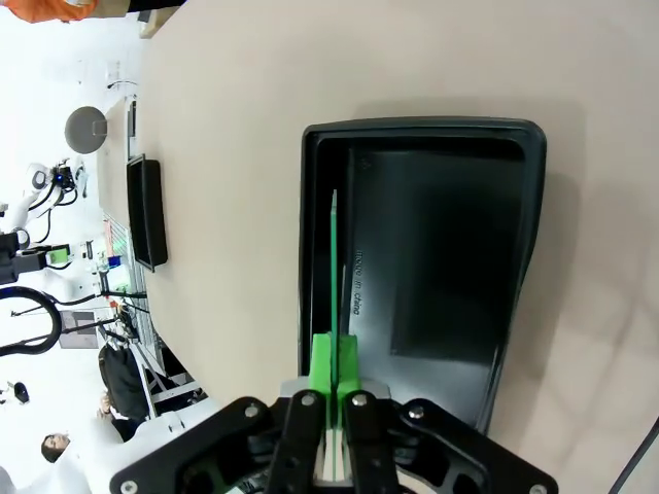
Is the spot at (x=171, y=49) in front of the spot at (x=424, y=180), as seen from the camera? (Y/N)
N
Let me know the depth of the spot at (x=51, y=391).
2319mm
Nearer to camera: the spot at (x=21, y=272), or the spot at (x=88, y=304)?
the spot at (x=21, y=272)
Work out how far the spot at (x=171, y=49) is from the spot at (x=424, y=180).
469mm
How far into the scene is the spot at (x=366, y=24), counting from the camera?
196mm
What is the depth value of the spot at (x=458, y=210)?
176mm
The spot at (x=458, y=210) from the spot at (x=21, y=272), distance?
657mm
